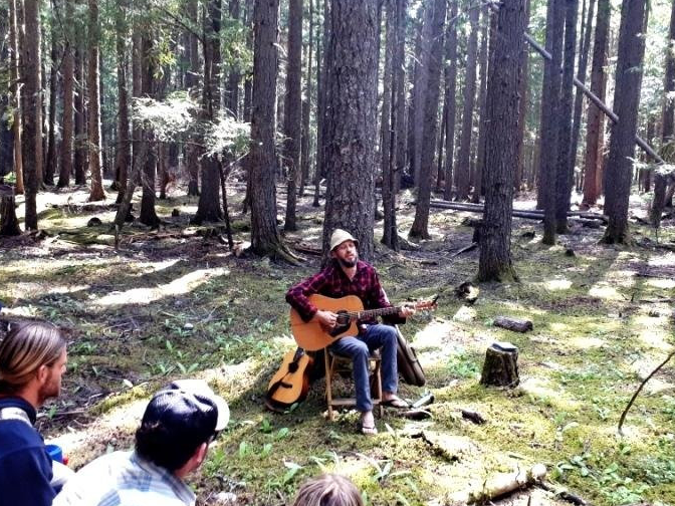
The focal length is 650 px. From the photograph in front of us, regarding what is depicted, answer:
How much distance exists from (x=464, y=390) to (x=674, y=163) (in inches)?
425

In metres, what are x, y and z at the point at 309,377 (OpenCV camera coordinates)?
(-0.25, 1.16, 6.12)

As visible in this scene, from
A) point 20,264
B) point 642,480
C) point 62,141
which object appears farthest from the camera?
point 62,141

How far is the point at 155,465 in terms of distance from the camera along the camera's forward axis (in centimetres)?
201

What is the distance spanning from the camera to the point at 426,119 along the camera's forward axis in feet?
55.3

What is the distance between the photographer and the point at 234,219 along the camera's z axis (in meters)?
18.1

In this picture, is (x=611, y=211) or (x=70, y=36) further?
(x=611, y=211)

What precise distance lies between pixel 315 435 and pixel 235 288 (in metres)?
5.58

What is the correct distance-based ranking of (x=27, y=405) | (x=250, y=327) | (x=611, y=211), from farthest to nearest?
(x=611, y=211)
(x=250, y=327)
(x=27, y=405)

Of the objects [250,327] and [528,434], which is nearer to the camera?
[528,434]

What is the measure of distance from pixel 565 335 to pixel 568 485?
4413 millimetres

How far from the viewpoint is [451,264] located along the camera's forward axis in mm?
13958

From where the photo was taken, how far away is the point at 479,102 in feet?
118

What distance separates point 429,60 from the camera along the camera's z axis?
17.2m

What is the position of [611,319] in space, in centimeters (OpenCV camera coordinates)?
(403, 98, 948)

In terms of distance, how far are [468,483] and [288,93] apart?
16362mm

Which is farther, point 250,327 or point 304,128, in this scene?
point 304,128

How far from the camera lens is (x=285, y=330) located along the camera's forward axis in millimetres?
8376

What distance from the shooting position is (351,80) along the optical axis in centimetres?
687

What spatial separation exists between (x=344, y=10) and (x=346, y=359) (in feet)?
11.9

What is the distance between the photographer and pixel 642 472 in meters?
4.66

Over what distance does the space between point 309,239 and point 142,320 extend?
7602 millimetres

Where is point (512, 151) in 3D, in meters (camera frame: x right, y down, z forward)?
(3.11, -1.81, 11.41)
